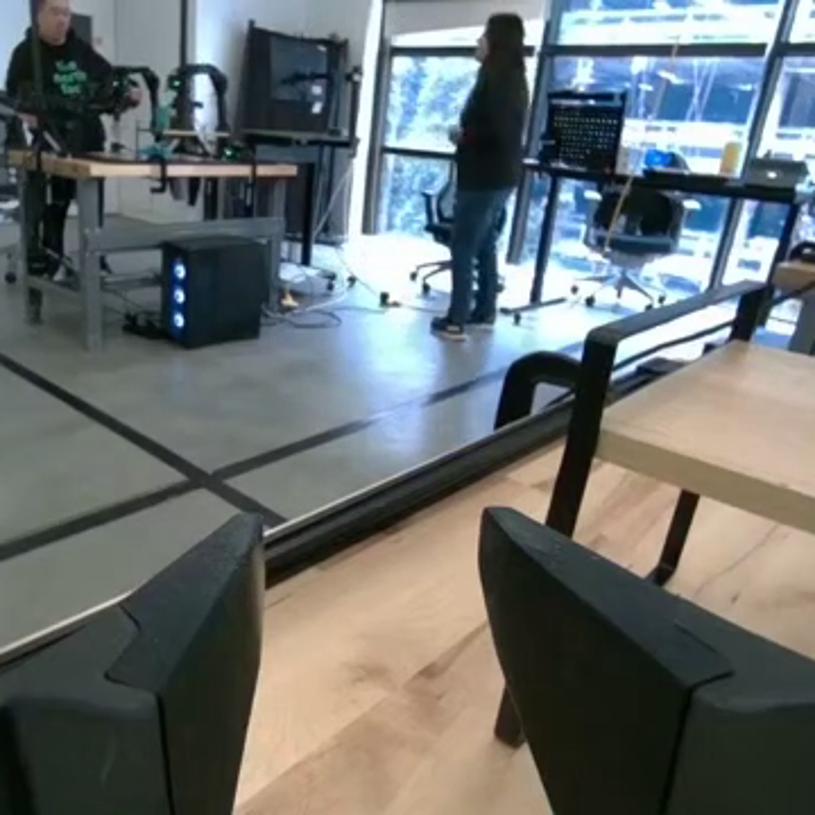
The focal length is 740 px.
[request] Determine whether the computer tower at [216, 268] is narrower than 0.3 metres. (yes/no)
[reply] no
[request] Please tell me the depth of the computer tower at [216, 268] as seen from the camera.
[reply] 3.36 metres
